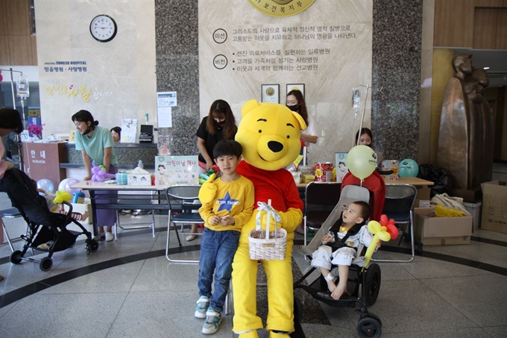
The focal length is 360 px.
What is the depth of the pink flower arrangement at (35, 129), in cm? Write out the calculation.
Edge pixels: (27, 128), (42, 128)
Physical size: about 29.4 cm
Size in pixels = 42 - 27 = 15 px
Distance = focal length * physical size / size in pixels = 360 * 29.4 / 15 = 705.6 cm
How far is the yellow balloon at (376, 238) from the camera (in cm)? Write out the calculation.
Edge pixels: (371, 220), (366, 267)
Physical size: about 29.0 cm
Size in pixels = sqrt((371 - 366)^2 + (267 - 220)^2) = 47 px
Distance = focal length * physical size / size in pixels = 360 * 29.0 / 47 = 222.1 cm
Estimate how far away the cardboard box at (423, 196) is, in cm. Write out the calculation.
Edge pixels: (420, 186), (420, 206)
Physical size: about 25.7 cm
Size in pixels = 206 - 186 = 20 px
Distance = focal length * physical size / size in pixels = 360 * 25.7 / 20 = 462.6 cm
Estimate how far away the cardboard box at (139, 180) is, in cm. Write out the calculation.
Edge pixels: (127, 179), (151, 179)
Physical size: about 25.8 cm
Size in pixels = 151 - 127 = 24 px
Distance = focal length * physical size / size in pixels = 360 * 25.8 / 24 = 387.0 cm
